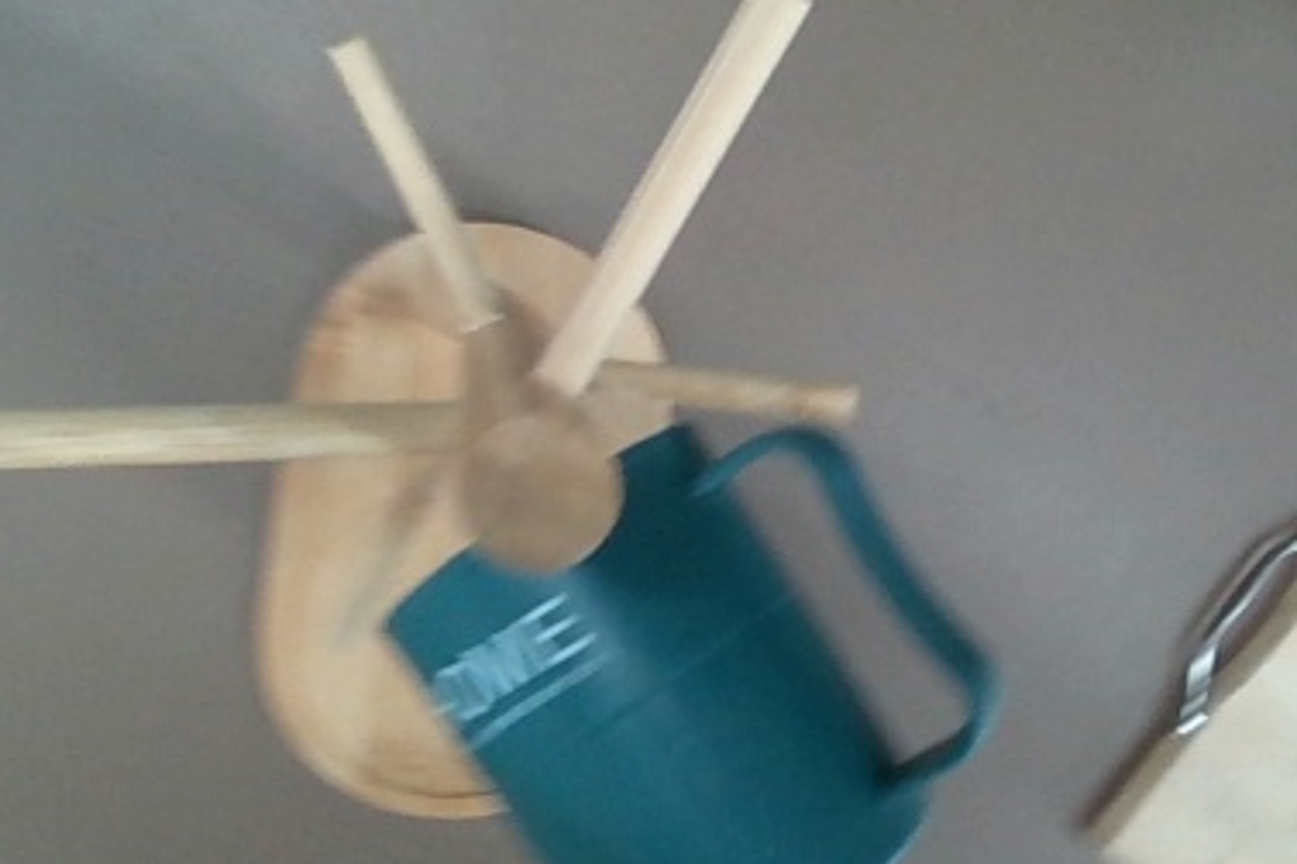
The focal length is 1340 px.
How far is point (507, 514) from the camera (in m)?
0.197
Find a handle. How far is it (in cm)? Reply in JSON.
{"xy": [823, 456], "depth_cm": 27.0}
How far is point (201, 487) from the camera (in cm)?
46.9
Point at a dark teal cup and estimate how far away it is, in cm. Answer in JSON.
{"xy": [669, 728], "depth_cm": 24.8}
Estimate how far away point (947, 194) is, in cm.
49.9
